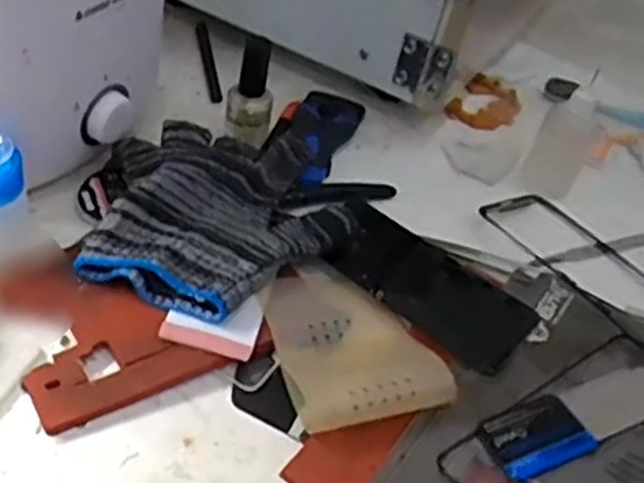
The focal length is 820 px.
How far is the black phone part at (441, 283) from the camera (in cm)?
48.8
